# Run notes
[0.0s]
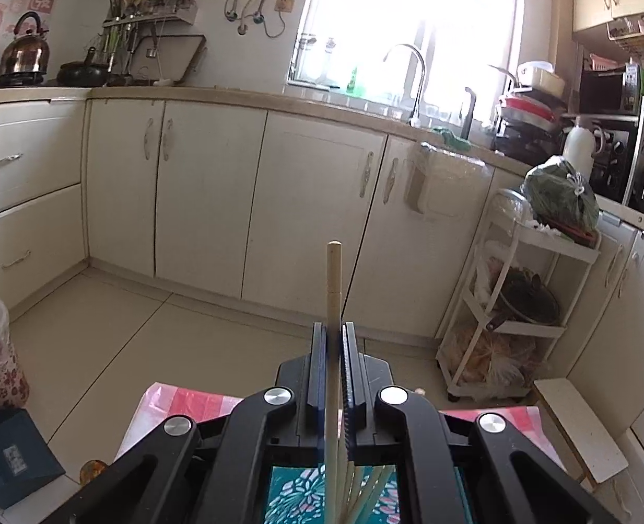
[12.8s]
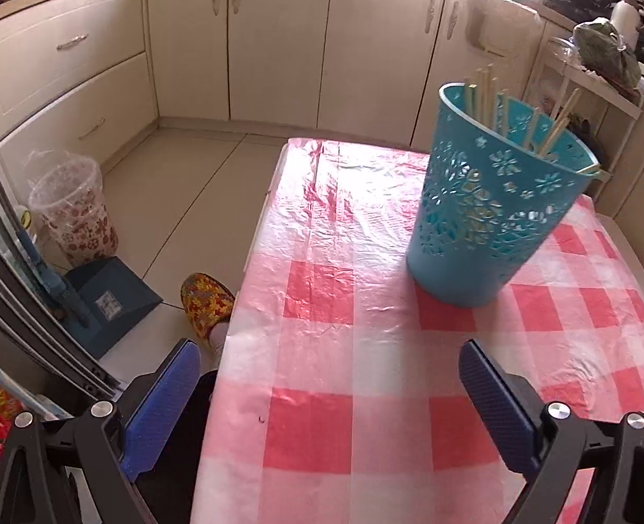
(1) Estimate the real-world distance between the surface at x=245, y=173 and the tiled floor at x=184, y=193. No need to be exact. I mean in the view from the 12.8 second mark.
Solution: 9 in
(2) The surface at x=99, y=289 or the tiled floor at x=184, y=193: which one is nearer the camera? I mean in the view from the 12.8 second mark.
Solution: the surface at x=99, y=289
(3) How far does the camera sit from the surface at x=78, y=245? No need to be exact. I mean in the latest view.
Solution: 26 in
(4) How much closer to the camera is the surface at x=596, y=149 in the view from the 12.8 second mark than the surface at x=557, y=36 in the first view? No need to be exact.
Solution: 9 in
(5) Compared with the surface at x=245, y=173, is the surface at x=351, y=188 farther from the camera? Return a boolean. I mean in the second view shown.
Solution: false
